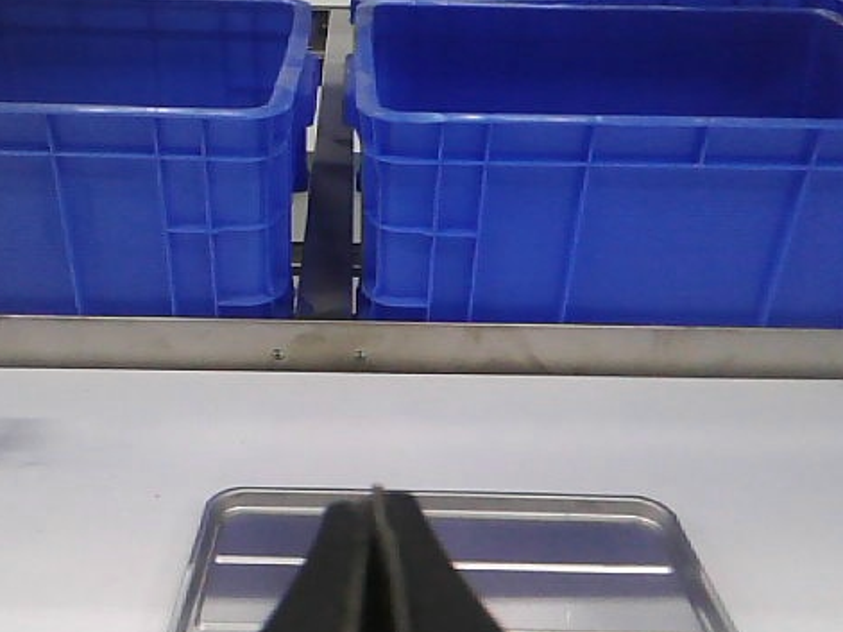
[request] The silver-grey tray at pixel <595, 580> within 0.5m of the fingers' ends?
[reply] yes
